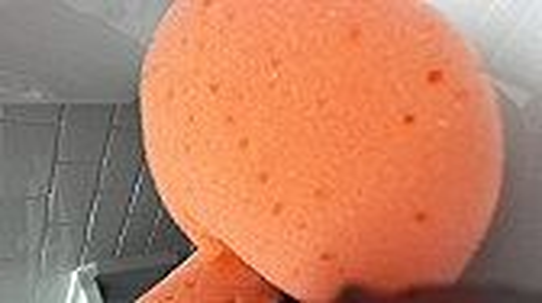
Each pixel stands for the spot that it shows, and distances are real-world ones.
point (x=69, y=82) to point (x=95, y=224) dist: 468 millimeters
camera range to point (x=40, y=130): 490 millimeters
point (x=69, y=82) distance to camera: 325 millimeters
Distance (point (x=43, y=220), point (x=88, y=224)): 93 millimeters
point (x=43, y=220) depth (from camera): 591 millimeters
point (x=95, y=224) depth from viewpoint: 676 millimeters
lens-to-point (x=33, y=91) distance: 317 millimeters
